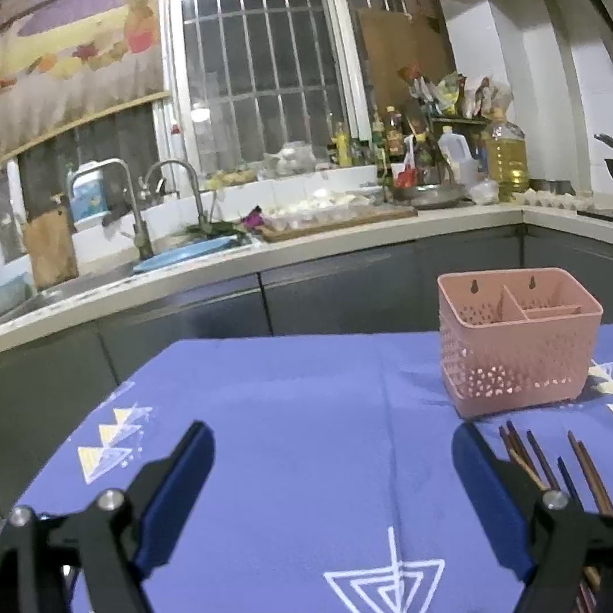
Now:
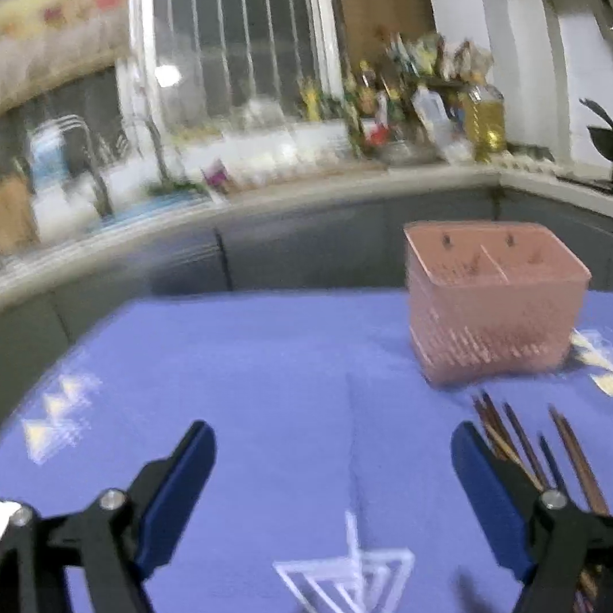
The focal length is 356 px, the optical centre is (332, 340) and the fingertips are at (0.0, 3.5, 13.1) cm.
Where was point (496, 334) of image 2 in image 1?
[519, 368]
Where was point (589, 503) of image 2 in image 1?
[600, 511]
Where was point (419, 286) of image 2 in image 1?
[449, 327]
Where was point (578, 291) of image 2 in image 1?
[594, 325]
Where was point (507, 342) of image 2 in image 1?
[529, 375]
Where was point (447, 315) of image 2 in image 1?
[475, 352]
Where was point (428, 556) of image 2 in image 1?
[458, 563]
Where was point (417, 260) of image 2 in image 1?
[447, 304]
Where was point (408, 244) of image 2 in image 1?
[439, 289]
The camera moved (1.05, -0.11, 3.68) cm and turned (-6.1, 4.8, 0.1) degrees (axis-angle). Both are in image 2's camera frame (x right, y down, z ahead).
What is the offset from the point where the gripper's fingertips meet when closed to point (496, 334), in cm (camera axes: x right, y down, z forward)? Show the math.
In image 1: (519, 368)
Lens distortion: too large to triangulate
Depth ≈ 29.2 cm
Right of the camera ≈ 14.6 cm
Down from the camera ≈ -0.5 cm
Offset = (right, down, depth) − fingertips = (14.6, -0.5, 29.2) − (0.0, 3.5, 13.1) = (14.6, -4.0, 16.1) cm
Would closing now pinch that exact spot? no
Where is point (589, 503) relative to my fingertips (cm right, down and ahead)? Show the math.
In image 1: (600, 511)
Lens distortion: too large to triangulate
Depth ≈ 18.3 cm
Right of the camera ≈ 18.3 cm
Down from the camera ≈ 11.5 cm
Offset = (right, down, depth) − fingertips = (18.3, 11.5, 18.3) − (0.0, 3.5, 13.1) = (18.3, 8.0, 5.2) cm
Would closing now pinch that exact spot? no
